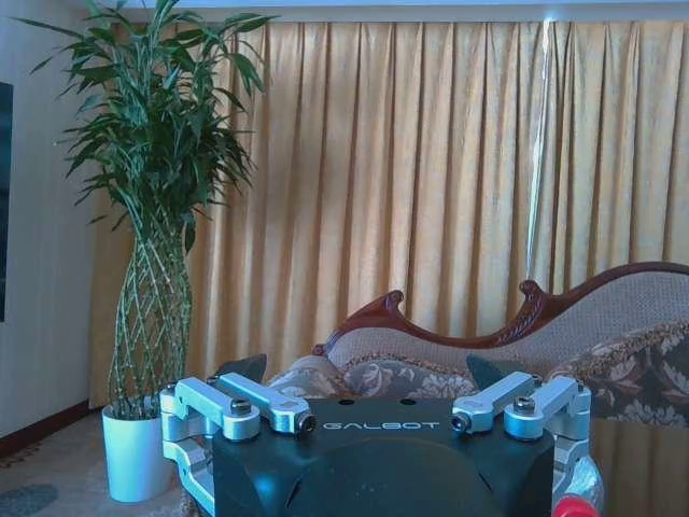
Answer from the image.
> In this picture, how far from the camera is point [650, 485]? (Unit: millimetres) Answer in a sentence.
Along the camera's viewing axis, point [650, 485] is 444 millimetres out.
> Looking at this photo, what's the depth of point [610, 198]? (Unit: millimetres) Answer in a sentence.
The camera sees point [610, 198] at a depth of 2266 millimetres.
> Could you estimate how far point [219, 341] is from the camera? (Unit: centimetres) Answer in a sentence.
In this image, the depth of point [219, 341] is roughly 243.8 centimetres.
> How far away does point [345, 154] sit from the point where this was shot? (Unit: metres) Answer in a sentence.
The camera sees point [345, 154] at a depth of 2.393 metres.
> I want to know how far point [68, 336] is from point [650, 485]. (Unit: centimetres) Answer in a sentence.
Point [68, 336] and point [650, 485] sit about 269.3 centimetres from each other.
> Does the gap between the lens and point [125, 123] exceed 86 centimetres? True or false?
True
